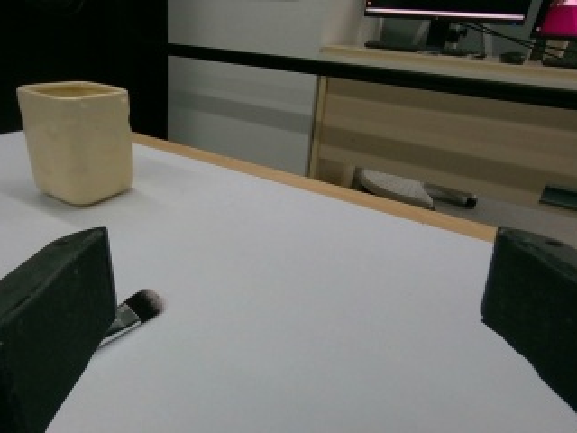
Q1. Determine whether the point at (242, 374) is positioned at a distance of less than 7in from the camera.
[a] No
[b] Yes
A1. a

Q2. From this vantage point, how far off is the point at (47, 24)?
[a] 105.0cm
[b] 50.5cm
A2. a

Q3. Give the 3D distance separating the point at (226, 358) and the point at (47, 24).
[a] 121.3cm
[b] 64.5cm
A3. a

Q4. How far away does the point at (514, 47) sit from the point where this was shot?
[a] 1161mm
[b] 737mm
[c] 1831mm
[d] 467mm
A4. c

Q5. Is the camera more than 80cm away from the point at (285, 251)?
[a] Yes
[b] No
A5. b

